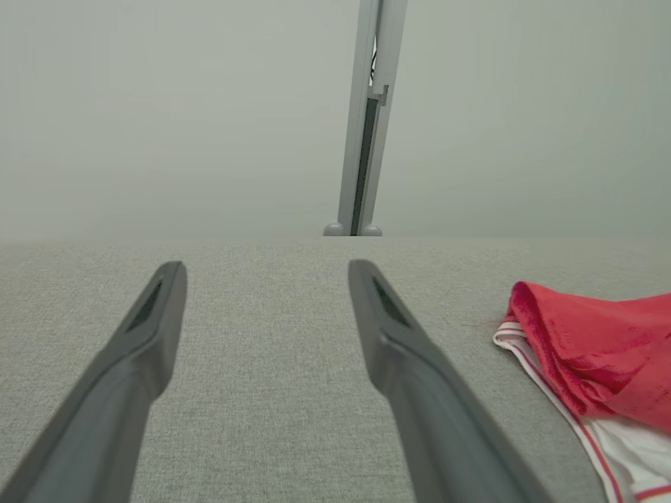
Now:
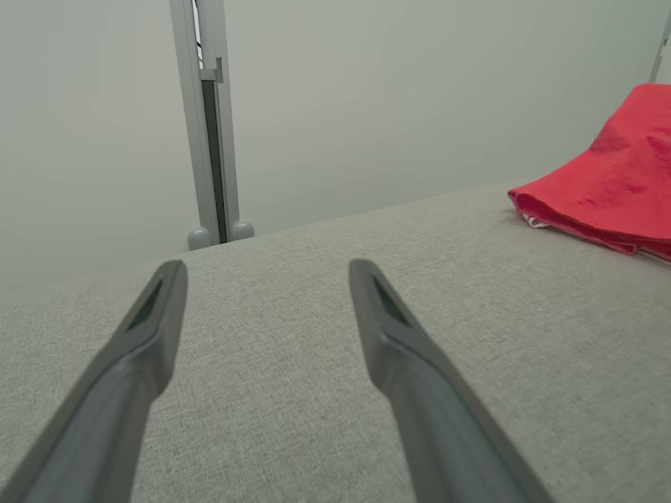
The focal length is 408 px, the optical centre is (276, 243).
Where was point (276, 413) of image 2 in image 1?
hidden
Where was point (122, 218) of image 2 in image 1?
[277, 202]
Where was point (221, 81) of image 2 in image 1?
[384, 104]
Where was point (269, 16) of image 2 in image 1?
[438, 55]
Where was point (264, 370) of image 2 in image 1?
hidden
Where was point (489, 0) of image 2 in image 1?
[666, 61]
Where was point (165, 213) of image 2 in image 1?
[311, 205]
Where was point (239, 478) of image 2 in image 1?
[357, 364]
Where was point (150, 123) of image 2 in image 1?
[318, 130]
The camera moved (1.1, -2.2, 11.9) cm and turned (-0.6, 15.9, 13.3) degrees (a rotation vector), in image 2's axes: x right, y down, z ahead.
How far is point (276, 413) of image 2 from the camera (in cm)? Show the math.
Match in image 1: hidden, so can't triangulate
Depth ≈ 19.1 cm
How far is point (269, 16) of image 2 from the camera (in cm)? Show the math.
Match in image 1: (438, 55)
Lens distortion: small
Without the rotation = (438, 55) rotated by (0.6, -15.9, -13.3) degrees = (274, 42)
Parallax in y = 42 − 16 = 26 px
Pixels from centre = 42 − 243 = -201 px
Depth = (focal length × move down − pixels from centre × move ahead) ÷ parallax = (408 × (-2.2) − (-201) × 11.9) ÷ 26 = (-897.6 − (-2391.9)) ÷ 26 = 1494.3 ÷ 26 = 57.5 cm
